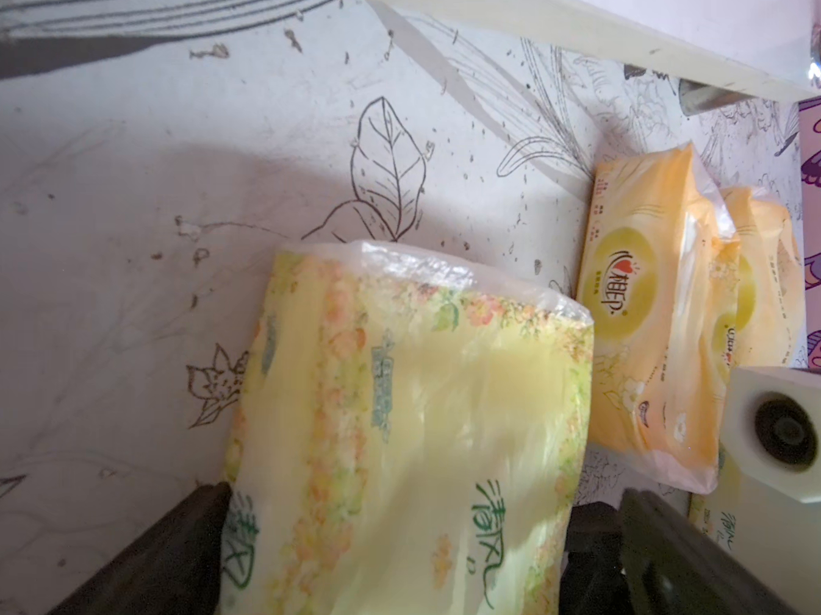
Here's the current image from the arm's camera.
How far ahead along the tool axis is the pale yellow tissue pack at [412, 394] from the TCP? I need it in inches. 0.2
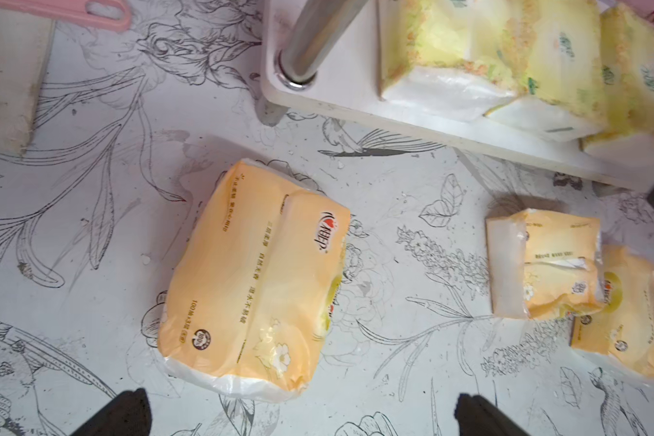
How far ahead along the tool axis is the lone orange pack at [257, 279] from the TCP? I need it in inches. 4.3
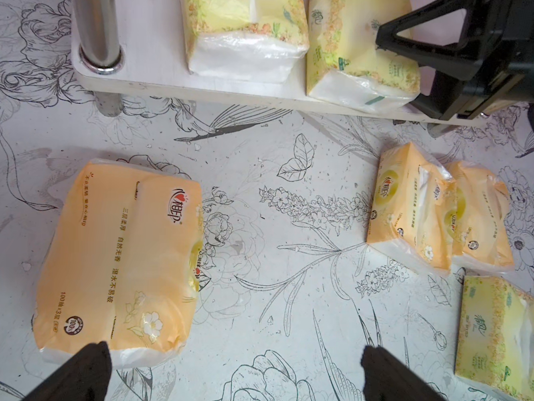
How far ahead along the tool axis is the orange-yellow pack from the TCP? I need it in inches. 3.6
